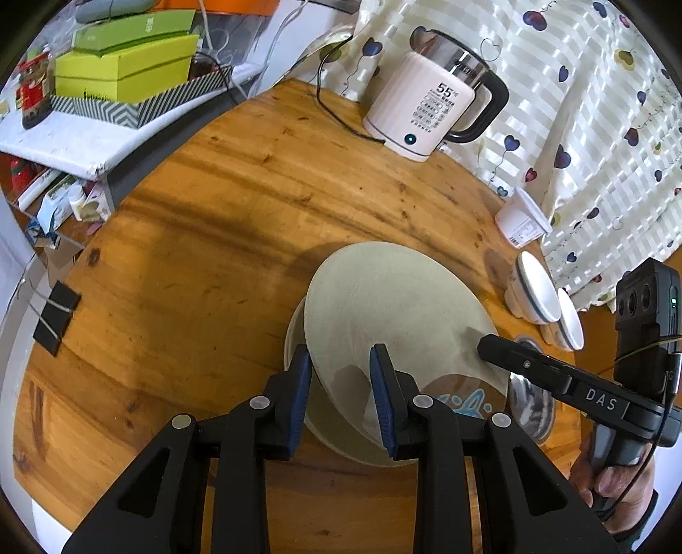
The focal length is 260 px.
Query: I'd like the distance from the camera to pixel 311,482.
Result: 5.3 in
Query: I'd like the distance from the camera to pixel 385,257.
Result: 7.1 in
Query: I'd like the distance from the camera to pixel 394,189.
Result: 13.2 in
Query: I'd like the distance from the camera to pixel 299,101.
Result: 14.9 in
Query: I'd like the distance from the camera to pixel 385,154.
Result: 15.1 in
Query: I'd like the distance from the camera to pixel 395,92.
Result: 13.3 in
